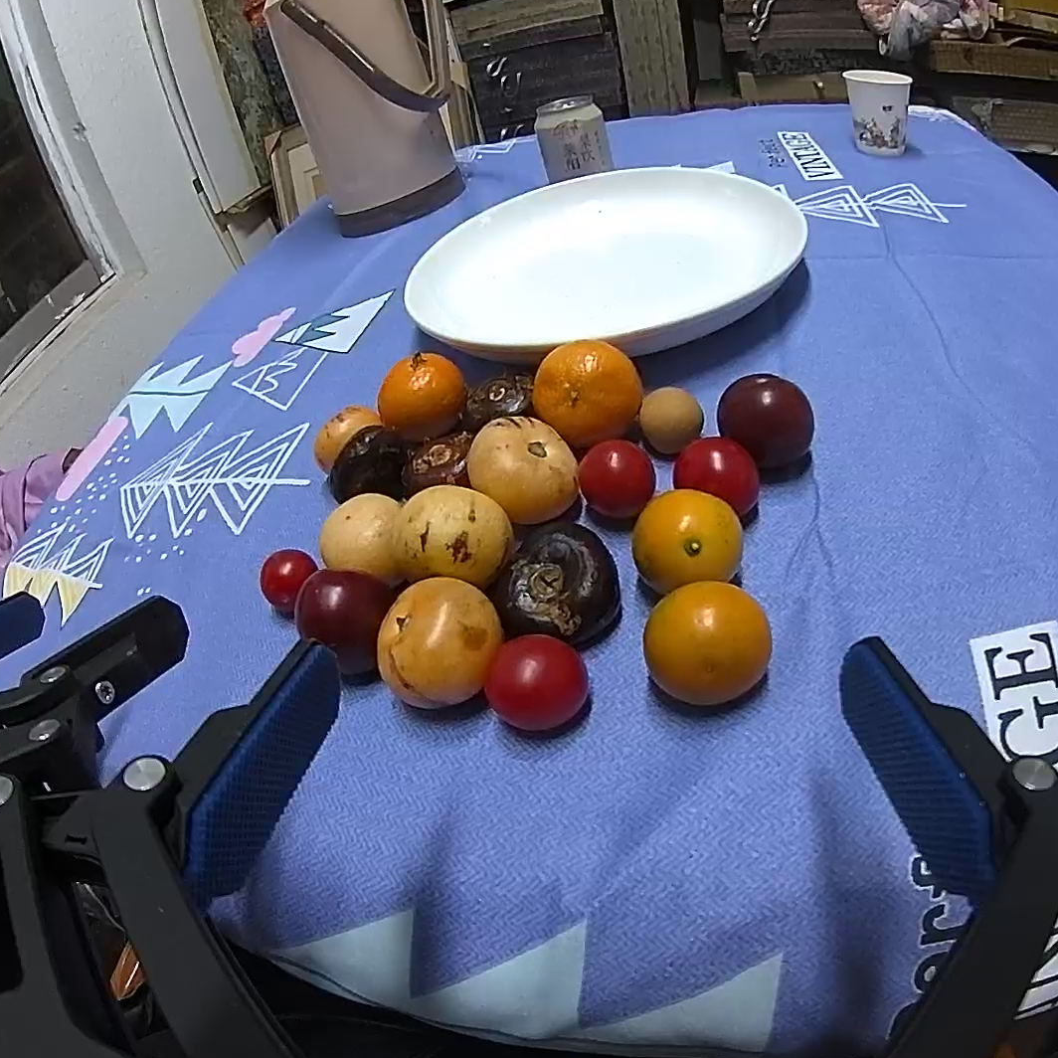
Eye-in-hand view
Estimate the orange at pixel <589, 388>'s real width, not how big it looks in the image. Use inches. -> Maybe 1.8 inches.
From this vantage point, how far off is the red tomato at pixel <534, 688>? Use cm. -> 17.0 centimeters from the camera.
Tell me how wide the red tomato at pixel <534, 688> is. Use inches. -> That'd be about 1.2 inches.
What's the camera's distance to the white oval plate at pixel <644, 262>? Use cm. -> That's 38.8 centimeters.
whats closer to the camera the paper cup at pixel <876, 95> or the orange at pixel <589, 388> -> The orange is closest.
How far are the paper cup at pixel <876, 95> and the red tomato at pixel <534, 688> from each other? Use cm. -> That's roughly 59.6 centimeters.
